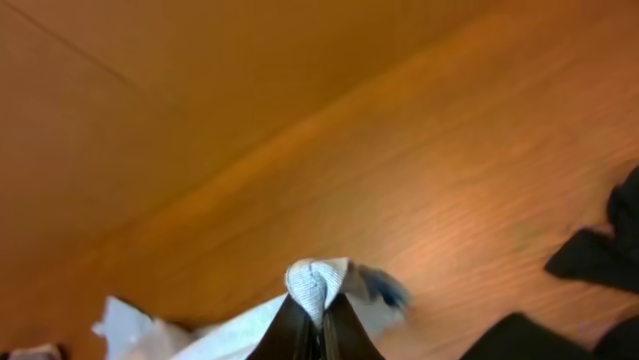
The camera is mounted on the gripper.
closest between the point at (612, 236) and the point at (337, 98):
The point at (612, 236).
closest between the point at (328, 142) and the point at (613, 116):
The point at (613, 116).
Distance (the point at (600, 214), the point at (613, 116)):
5.5 in.
